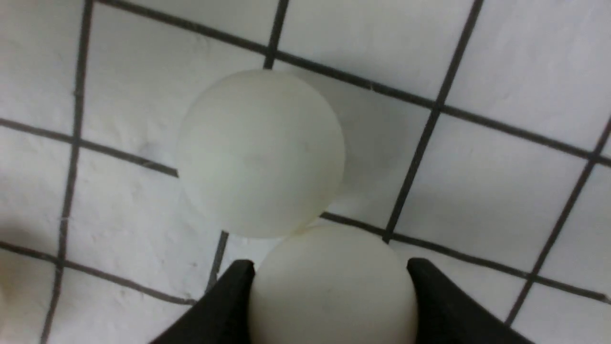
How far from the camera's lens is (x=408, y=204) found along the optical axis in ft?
0.417

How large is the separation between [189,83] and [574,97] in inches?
4.13

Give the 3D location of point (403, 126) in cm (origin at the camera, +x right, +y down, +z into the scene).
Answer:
(2.5, -1.5, 12.1)

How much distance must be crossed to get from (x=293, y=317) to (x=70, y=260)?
0.278ft

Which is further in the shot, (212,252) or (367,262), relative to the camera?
(212,252)

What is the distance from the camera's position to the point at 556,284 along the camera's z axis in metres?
0.133

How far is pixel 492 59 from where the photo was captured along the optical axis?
0.116 meters

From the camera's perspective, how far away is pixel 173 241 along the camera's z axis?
131 mm

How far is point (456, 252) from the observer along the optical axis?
13.1cm

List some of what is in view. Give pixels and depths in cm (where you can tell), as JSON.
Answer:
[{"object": "neighbour ball", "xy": [260, 152]}, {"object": "grid cloth", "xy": [501, 191], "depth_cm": 12.6}]

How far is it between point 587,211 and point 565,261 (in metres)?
0.017

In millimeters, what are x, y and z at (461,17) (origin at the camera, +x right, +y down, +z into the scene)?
(38, -42, 113)

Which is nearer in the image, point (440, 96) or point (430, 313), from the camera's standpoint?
point (430, 313)

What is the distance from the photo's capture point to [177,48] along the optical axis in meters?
0.116

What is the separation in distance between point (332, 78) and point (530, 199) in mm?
67

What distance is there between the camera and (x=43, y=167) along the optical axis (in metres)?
0.126

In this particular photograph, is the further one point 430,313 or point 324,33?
point 324,33

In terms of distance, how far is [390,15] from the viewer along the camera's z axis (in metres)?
0.113
